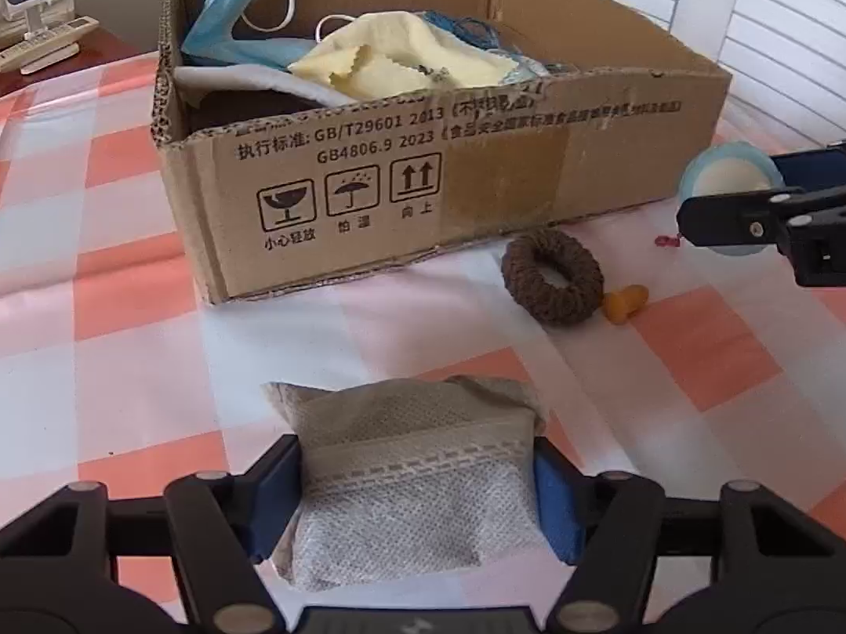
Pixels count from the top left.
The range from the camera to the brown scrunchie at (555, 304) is 21.5 cm.
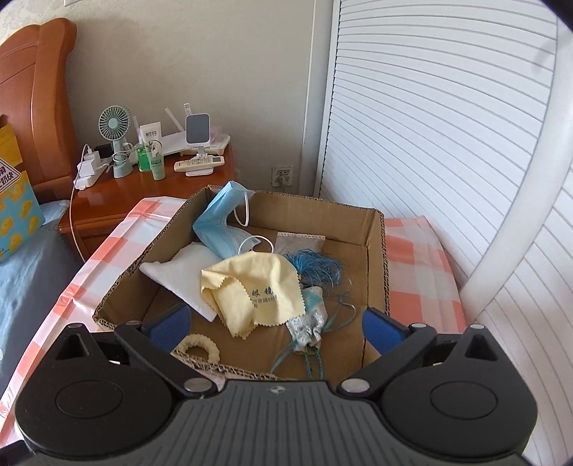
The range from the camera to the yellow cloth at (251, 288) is 28.0 cm.
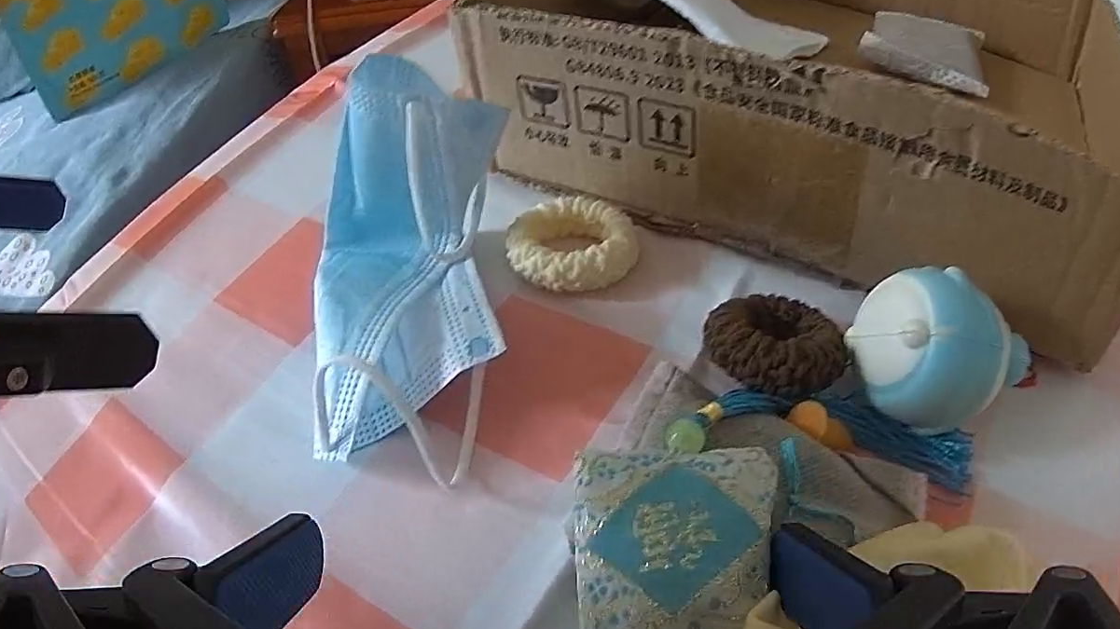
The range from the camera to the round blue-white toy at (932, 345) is 15.7 cm.
